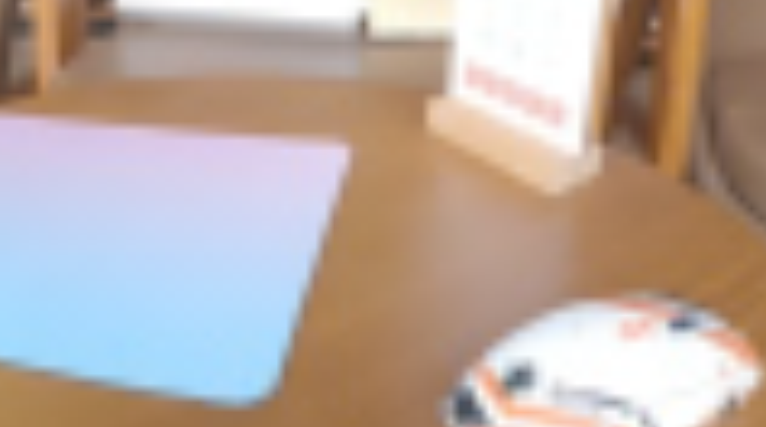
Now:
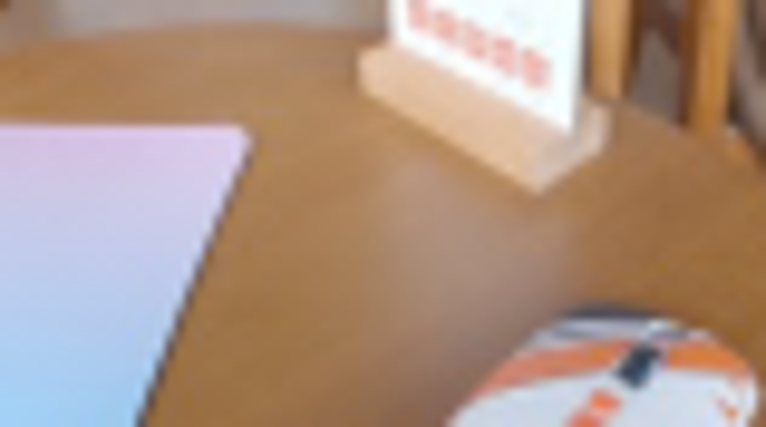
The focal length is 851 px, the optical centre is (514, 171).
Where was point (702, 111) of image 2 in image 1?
[664, 184]
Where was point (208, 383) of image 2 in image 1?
[344, 288]
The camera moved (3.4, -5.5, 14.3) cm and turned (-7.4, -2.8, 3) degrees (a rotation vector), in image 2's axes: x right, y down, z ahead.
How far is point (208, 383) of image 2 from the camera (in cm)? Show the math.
In image 1: (344, 288)
Lens distortion: too large to triangulate
Depth ≈ 23.2 cm
